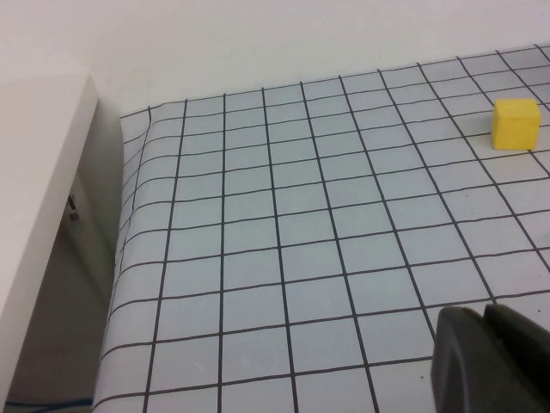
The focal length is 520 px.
Tell me the distance from the camera to the point at <223, 387>. Use centimetres. A rough figure will do. Say it as you would aloud.
thirty-eight centimetres

How far away from the viewer does the point at <6, 188> sit in centimetres? A rough figure will do. Say it as you would aloud.
fifty-two centimetres

What's the straight distance from the point at <278, 381> over to the point at <185, 73> in centimetres? A rough figure will do. Say it as you would aloud.
fifty centimetres

Of the point at <185, 73> and the point at <245, 285>, which has the smaller depth?
the point at <245, 285>

what is distance of the point at <278, 381> to the camera
Use centimetres. A rough figure will do. Say it as you would aloud.
thirty-eight centimetres

How far apart, point to point, are the point at <155, 311> and the point at <80, 122> in centimetres? A rough figure will do. Say it as you would aloud.
thirty-two centimetres

please estimate depth for the point at <80, 122>
Use centimetres. A rough figure will do. Say it as you would aloud.
sixty-five centimetres

